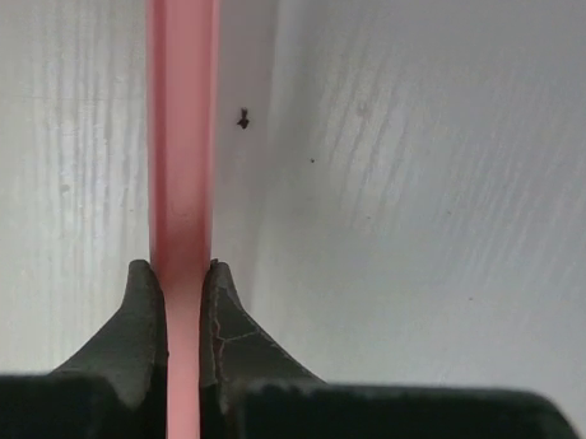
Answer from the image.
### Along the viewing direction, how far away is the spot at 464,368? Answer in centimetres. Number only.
19

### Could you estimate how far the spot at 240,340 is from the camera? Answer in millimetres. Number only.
91

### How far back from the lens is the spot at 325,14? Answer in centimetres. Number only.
14

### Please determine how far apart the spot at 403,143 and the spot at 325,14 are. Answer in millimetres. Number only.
41

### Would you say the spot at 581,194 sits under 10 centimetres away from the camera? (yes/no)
No.

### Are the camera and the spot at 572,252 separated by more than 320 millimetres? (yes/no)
No.

